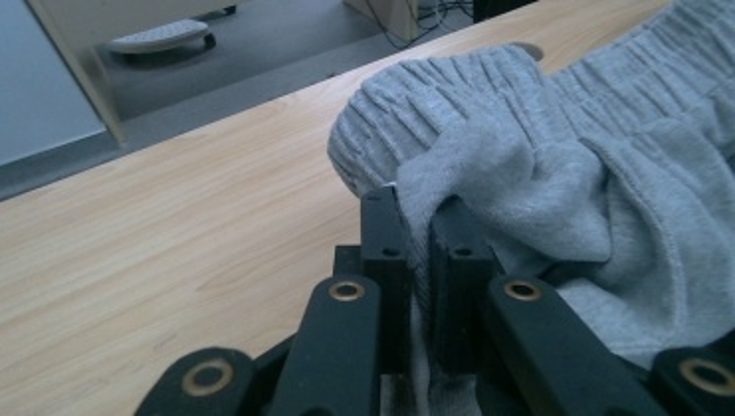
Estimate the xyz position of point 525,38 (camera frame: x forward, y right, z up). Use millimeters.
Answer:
(488, 182, 194)

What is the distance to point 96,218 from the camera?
335 mm

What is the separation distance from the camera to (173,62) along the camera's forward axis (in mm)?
1756

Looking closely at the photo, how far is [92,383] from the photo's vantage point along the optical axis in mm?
244

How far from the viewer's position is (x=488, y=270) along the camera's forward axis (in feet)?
0.260

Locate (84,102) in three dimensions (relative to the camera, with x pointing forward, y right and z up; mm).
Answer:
(1260, -847, 317)

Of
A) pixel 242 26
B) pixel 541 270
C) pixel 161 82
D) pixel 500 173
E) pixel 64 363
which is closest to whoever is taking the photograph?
pixel 500 173

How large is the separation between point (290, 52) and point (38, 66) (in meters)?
0.871

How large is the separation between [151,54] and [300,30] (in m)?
0.644

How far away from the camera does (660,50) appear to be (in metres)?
0.204

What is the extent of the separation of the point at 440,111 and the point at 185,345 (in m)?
0.205

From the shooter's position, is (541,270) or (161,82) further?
(161,82)

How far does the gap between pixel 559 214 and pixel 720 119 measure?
0.373 ft

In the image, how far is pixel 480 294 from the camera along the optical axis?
8.0 cm

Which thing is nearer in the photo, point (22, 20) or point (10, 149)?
point (22, 20)

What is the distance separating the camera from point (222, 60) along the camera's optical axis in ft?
5.704

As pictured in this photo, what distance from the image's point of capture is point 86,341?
0.860ft

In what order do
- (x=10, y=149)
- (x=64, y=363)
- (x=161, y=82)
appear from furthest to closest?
(x=161, y=82), (x=10, y=149), (x=64, y=363)

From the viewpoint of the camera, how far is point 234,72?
166.7 centimetres

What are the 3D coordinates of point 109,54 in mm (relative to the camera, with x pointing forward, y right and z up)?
(1839, -1125, 672)

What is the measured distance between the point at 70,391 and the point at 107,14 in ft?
4.183

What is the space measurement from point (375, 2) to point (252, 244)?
1752 mm

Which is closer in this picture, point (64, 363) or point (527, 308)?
point (527, 308)
